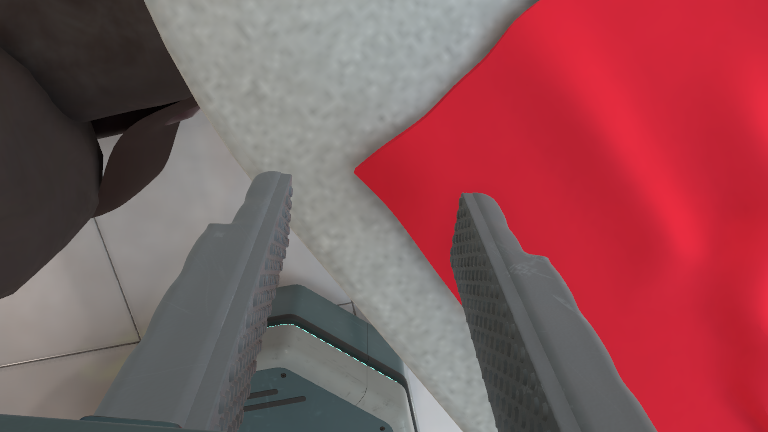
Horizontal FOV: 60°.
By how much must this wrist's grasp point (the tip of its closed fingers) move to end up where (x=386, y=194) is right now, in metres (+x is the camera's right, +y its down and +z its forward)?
(0.004, -0.009, 0.054)

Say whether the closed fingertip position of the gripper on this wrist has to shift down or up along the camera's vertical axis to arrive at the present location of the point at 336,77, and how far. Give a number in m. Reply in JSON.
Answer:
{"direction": "up", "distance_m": 0.053}

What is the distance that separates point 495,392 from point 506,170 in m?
0.14

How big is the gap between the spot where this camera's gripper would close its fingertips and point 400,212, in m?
0.06

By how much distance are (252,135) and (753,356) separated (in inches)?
9.02

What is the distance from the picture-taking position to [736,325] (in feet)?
0.92

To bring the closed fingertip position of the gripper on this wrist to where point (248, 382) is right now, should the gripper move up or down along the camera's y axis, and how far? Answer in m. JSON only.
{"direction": "down", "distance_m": 0.034}

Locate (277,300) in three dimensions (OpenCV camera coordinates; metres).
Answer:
(-0.189, 0.150, 1.172)

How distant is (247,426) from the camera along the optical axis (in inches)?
41.76

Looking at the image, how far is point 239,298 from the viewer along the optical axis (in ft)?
0.42

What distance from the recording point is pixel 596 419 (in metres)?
0.10

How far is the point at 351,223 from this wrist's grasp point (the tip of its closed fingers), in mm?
65

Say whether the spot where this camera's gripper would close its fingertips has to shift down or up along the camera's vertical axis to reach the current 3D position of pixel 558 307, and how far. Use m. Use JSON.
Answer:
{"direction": "down", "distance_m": 0.019}

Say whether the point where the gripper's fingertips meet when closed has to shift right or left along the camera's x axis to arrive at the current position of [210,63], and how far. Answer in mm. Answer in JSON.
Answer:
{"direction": "left", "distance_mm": 62}

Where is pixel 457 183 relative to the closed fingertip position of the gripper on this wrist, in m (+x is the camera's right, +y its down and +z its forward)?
(0.033, -0.014, 0.054)

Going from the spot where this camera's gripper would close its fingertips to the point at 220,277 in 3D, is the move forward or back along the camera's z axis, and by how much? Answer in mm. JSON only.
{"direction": "back", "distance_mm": 75}

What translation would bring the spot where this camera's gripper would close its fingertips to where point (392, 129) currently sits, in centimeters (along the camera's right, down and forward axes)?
(0.7, -3.5, 5.0)

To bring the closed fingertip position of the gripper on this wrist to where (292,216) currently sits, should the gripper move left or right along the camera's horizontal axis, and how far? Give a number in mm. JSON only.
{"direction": "left", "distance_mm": 34}

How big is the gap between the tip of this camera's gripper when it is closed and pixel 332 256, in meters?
0.07

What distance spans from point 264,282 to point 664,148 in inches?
7.17
